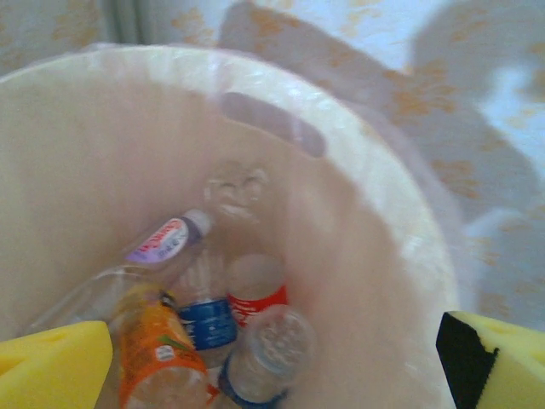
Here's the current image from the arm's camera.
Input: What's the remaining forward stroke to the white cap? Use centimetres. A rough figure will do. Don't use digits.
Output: Twenty-two centimetres.
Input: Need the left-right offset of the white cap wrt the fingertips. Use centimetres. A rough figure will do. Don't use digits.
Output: Seven centimetres left.
